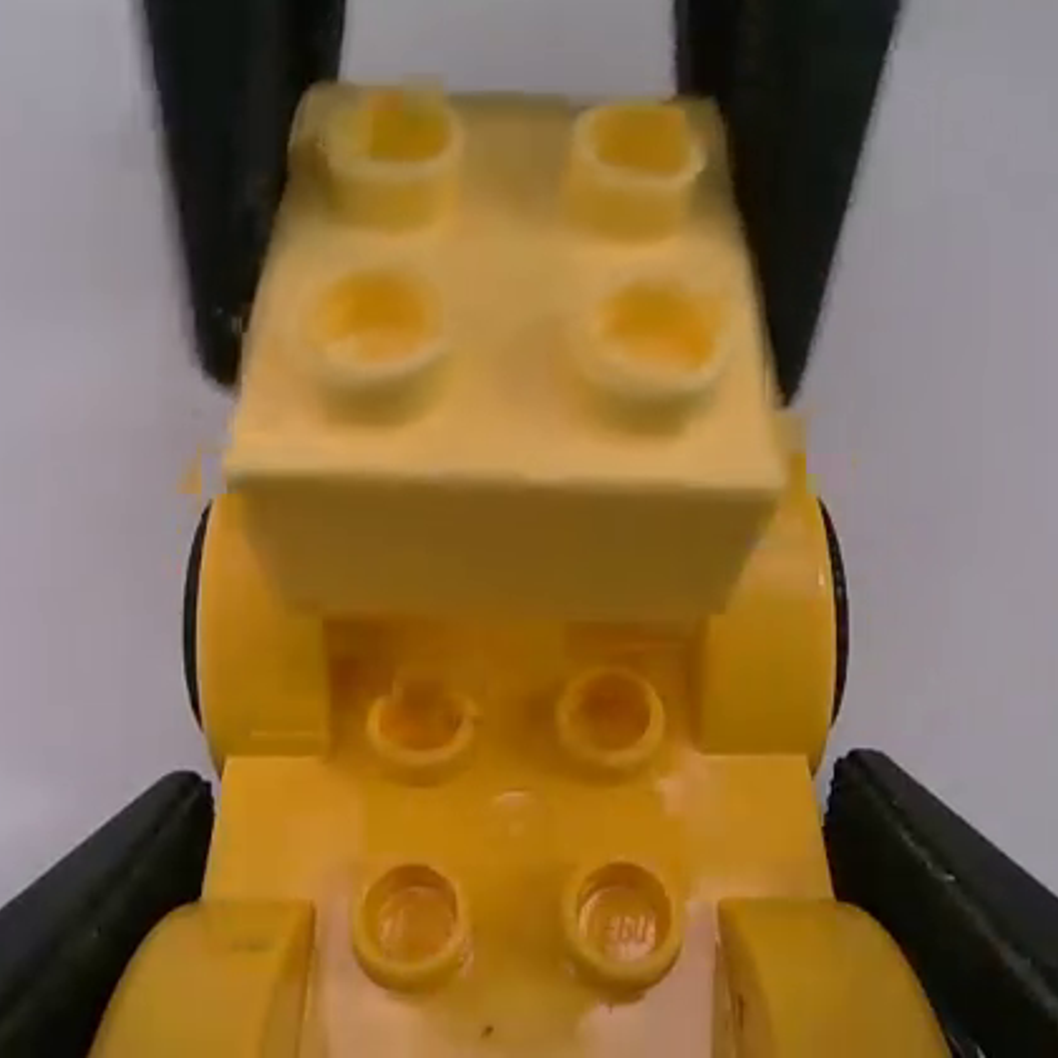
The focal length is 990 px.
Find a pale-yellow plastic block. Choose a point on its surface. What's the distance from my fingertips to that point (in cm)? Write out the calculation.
Where the fingertips would meet: at (510, 819), depth ≈ 9.5 cm
Pale-yellow plastic block: at (510, 396), depth ≈ 5.9 cm
Ahead = object depth − fingertip depth = 5.9 − 9.5 = -3.6 cm
Right of the fingertips ≈ 0.0 cm
Down from the fingertips ≈ -3.8 cm
Distance = √(ahead² + right² + down²) = √((-3.6)² + 0.0² + (-3.8)²) = 5.2 cm
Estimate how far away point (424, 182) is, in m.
0.07
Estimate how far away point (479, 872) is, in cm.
7.7
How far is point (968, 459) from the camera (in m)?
0.13
